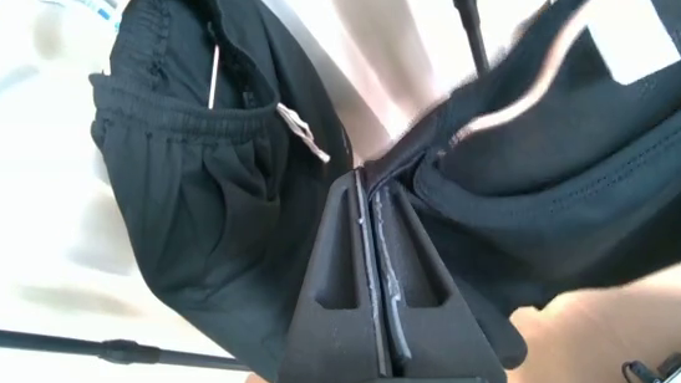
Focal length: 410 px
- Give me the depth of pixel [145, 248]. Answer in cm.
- 31.6 centimetres
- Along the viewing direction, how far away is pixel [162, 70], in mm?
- 408 millimetres
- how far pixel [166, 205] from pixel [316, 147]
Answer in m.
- 0.276 metres
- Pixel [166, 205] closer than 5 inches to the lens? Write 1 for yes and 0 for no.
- 0
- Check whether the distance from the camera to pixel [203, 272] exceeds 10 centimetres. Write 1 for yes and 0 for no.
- 1
